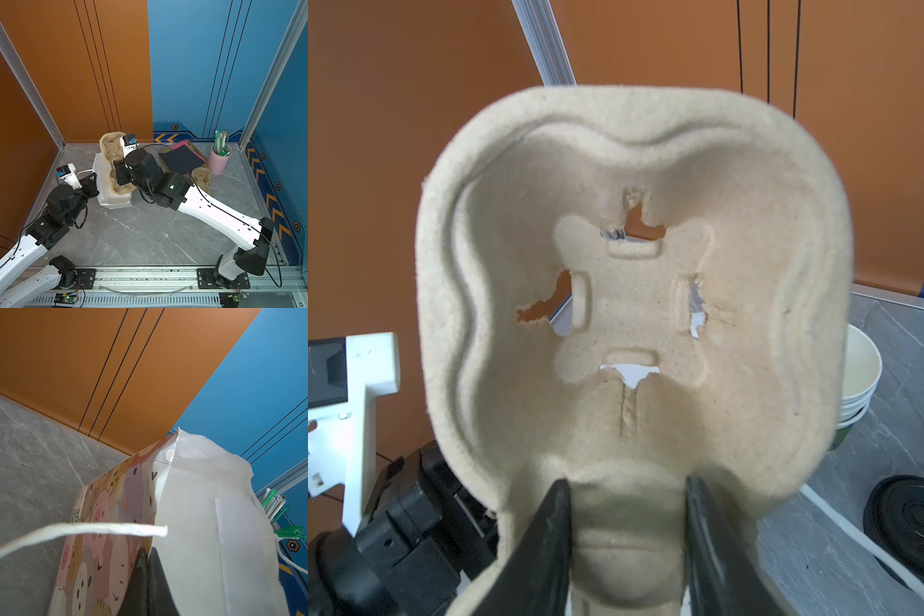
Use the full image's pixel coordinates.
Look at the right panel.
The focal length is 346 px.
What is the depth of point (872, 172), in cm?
47.4
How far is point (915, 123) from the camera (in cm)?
41.3
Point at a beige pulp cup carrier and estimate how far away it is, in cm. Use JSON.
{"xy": [631, 299], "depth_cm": 12.5}
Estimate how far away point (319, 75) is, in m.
0.407
